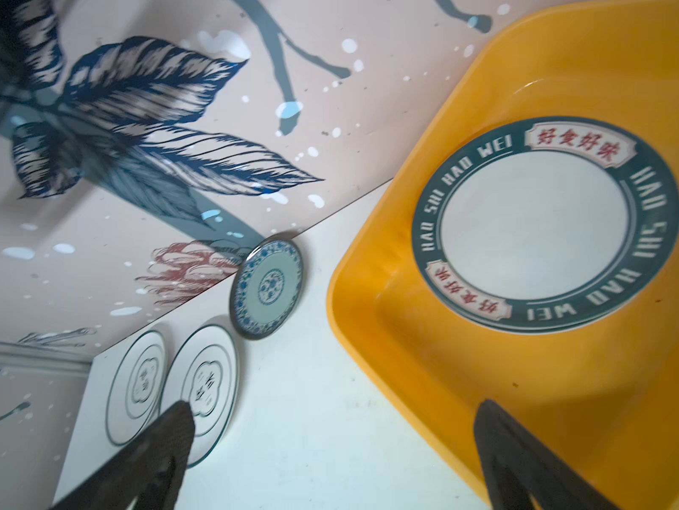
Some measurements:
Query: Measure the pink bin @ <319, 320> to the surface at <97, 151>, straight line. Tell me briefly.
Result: No pink bin in view, so I can't say.
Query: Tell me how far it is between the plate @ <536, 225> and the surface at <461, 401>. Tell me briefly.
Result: It's about 15.0 cm.
